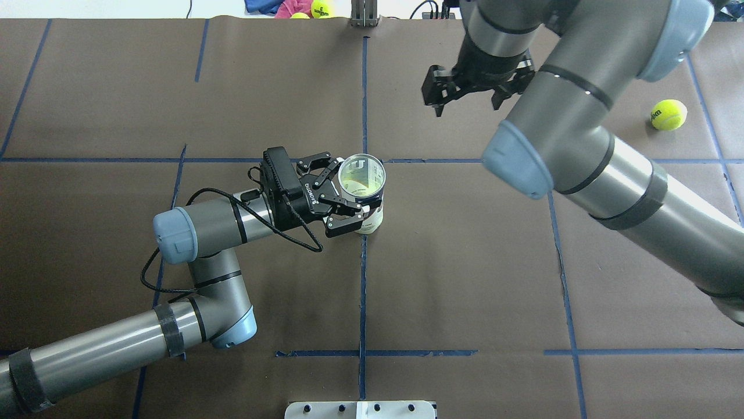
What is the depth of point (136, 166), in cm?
89.1
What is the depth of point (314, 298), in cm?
79.1
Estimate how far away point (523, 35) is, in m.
0.429
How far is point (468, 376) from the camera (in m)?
0.742
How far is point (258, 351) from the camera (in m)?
0.755
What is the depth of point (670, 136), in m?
0.927
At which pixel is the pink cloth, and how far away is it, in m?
(288, 8), 1.157 m
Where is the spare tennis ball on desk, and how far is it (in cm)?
(319, 9), 112.2 cm
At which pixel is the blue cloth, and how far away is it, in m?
(268, 7), 1.171 m
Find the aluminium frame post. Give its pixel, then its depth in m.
(364, 13), 0.990 m
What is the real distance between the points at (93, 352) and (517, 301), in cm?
69.9
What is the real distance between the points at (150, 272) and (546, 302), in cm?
78.3
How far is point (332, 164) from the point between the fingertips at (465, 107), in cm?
23.3
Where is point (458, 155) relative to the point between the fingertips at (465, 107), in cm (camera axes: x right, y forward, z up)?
4.4, 26.3, -4.0
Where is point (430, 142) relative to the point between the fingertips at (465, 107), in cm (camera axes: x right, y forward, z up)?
-1.7, 27.5, -1.0
